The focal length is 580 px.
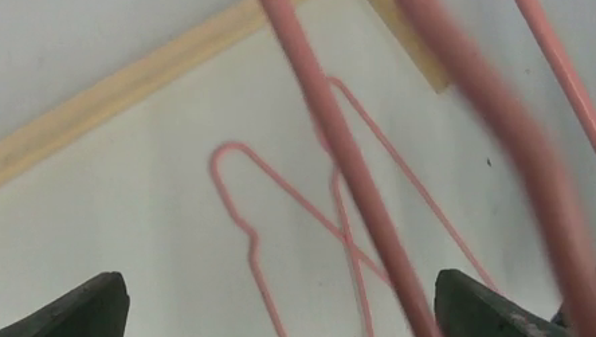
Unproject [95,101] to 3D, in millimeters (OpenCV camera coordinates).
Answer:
(-137, -45, 394)

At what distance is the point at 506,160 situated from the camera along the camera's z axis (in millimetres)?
508

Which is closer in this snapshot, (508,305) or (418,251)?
(508,305)

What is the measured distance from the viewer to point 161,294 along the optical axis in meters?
0.414

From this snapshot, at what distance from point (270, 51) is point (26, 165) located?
208mm

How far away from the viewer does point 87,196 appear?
42.0cm

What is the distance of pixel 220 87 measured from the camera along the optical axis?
1.525ft

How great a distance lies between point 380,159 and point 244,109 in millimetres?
118

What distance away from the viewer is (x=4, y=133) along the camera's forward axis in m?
0.417

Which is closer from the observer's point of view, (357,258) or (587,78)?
(357,258)

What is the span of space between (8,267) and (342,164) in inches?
10.16

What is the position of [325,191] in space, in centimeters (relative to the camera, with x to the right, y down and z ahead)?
(2.2, 1.9, 46.3)

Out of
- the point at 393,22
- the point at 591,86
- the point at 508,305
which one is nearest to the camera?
the point at 508,305

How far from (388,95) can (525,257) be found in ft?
0.585

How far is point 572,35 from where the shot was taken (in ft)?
1.828

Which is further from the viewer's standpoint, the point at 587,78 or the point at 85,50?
the point at 587,78

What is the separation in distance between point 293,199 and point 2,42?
0.248 meters

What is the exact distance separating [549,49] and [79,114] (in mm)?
414

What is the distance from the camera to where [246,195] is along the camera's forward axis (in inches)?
17.60

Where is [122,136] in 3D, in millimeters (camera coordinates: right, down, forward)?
(-132, -24, 437)

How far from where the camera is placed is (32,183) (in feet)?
1.356

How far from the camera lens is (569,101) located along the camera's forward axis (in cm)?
53.7

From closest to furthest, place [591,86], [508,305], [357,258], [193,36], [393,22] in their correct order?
1. [508,305]
2. [193,36]
3. [357,258]
4. [393,22]
5. [591,86]
